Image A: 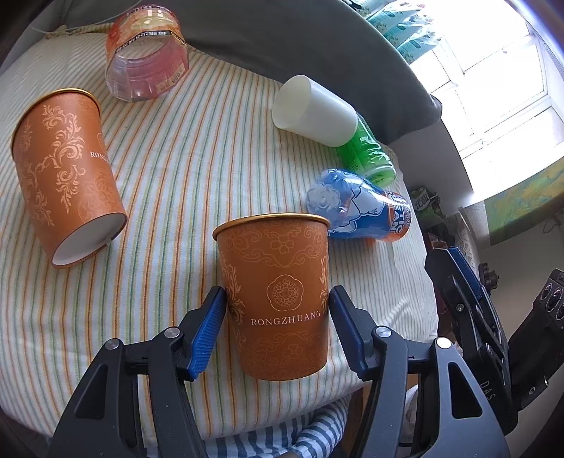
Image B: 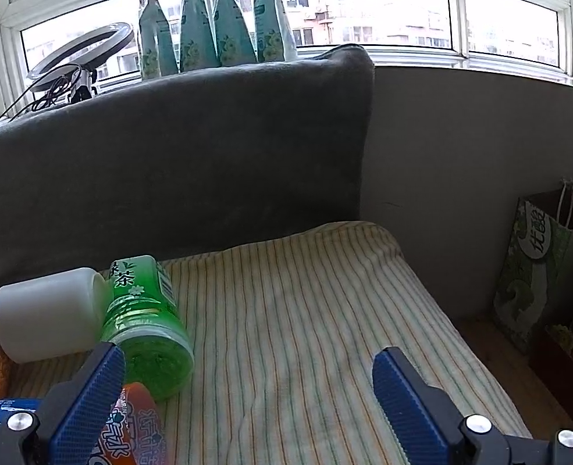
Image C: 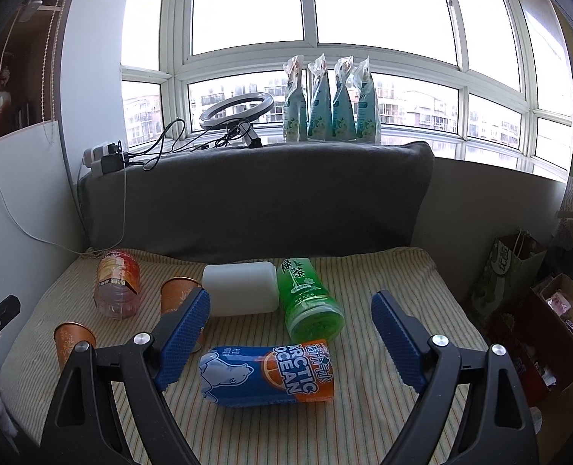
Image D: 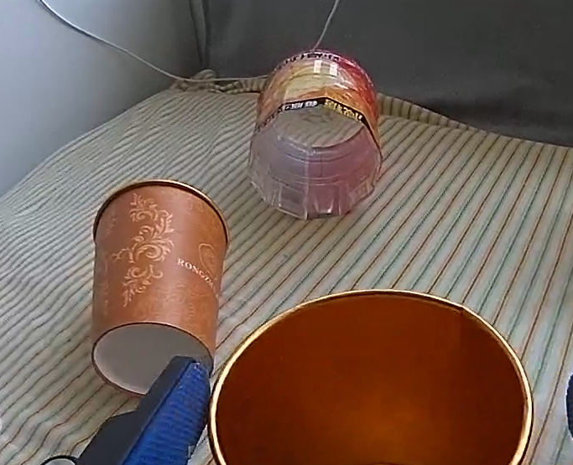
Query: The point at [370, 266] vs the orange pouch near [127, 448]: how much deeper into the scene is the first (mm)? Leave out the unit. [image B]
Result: 197
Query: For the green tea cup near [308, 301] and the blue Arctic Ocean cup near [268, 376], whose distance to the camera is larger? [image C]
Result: green tea cup
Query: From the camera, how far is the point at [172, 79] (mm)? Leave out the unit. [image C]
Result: 907
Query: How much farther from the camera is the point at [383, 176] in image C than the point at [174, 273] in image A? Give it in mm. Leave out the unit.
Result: 264
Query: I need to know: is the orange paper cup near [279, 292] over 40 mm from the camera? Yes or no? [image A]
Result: yes
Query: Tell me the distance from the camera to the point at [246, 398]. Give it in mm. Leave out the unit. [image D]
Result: 127
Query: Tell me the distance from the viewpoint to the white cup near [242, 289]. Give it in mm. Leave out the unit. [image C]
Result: 280
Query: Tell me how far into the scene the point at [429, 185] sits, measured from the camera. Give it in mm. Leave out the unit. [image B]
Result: 453
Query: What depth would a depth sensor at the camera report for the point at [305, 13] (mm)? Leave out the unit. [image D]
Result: 485
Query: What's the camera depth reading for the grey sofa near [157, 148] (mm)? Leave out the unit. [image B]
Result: 369
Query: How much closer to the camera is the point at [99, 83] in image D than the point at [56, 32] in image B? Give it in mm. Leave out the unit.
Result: 338
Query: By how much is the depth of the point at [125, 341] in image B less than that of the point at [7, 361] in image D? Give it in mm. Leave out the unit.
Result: 62
